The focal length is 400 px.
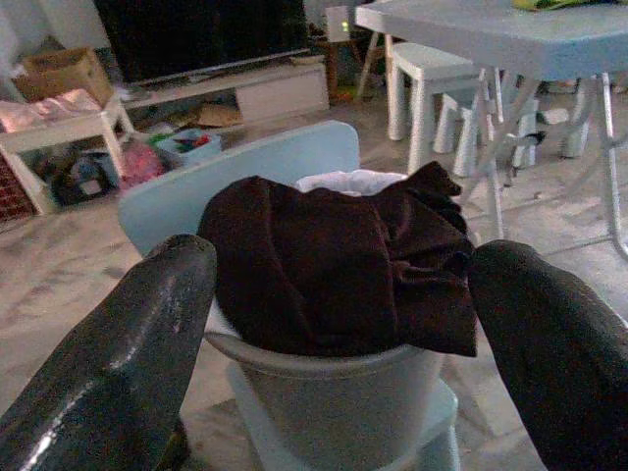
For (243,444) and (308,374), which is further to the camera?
(243,444)

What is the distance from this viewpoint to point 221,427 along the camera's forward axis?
3.046 feet

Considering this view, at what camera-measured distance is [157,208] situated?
19.74 inches

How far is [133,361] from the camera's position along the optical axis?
60 millimetres

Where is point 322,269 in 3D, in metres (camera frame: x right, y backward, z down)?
(0.003, -0.337, 0.029)

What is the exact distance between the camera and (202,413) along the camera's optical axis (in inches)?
37.82

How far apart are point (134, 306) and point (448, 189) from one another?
1.385 ft

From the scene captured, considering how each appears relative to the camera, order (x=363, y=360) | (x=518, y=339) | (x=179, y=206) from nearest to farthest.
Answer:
1. (x=518, y=339)
2. (x=363, y=360)
3. (x=179, y=206)

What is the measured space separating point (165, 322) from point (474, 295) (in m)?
0.074

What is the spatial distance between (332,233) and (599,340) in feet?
1.006

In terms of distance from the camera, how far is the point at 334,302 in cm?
32.7

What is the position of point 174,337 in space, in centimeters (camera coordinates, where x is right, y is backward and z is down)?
(-2.6, -7.3, 1.9)

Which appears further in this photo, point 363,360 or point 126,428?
point 363,360

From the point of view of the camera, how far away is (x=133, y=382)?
0.199ft

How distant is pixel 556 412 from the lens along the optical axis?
71 millimetres

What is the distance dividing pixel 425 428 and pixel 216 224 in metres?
0.417

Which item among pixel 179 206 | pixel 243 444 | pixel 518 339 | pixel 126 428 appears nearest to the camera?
pixel 126 428

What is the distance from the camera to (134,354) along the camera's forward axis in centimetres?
6.1

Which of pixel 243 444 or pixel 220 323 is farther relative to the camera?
pixel 243 444

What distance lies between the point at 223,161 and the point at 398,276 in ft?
0.988

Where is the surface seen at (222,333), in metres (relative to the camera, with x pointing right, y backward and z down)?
(-0.083, -0.346, 0.085)

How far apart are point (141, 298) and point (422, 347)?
0.276 m

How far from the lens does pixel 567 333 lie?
0.067m
